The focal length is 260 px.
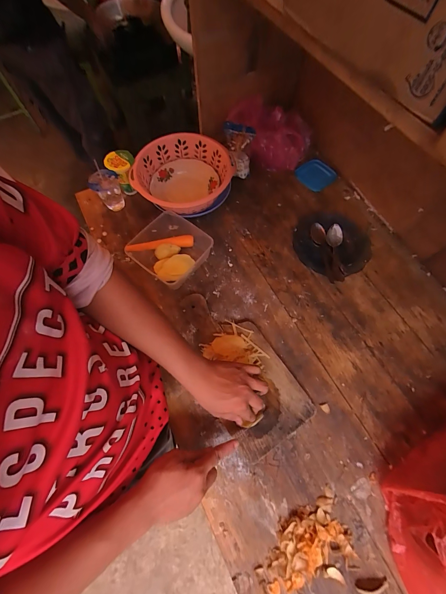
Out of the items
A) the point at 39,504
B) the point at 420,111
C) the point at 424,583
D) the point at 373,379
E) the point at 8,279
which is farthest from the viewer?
the point at 373,379

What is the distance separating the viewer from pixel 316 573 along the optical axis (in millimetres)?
422

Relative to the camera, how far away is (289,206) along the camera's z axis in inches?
27.61

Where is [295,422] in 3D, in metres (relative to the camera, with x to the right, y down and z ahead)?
(0.138, 0.238, 0.502)

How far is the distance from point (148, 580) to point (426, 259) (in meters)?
1.41

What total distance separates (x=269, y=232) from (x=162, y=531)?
1193mm

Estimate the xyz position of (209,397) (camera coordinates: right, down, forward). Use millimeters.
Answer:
(-22, 162, 425)

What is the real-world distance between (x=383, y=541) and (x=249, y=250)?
23.78 inches

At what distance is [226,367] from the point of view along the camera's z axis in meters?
0.46

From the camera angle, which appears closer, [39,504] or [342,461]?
[39,504]

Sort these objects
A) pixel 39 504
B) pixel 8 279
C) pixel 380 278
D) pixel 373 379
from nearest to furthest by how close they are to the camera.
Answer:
pixel 8 279
pixel 39 504
pixel 373 379
pixel 380 278

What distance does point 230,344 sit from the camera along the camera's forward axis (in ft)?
1.74

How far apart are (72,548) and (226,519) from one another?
0.803 feet

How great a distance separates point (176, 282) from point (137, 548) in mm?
1096

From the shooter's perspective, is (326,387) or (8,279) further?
(326,387)

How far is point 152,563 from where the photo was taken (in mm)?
992

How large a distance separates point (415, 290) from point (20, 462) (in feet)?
2.46

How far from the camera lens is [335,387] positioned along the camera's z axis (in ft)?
1.76

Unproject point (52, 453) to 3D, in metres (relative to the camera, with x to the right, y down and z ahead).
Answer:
(-0.158, 0.145, 0.244)

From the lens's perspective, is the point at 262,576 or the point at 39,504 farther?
the point at 262,576

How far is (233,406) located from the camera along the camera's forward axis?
16.80 inches

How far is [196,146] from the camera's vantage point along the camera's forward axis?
68.6cm

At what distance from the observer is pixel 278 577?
420 mm
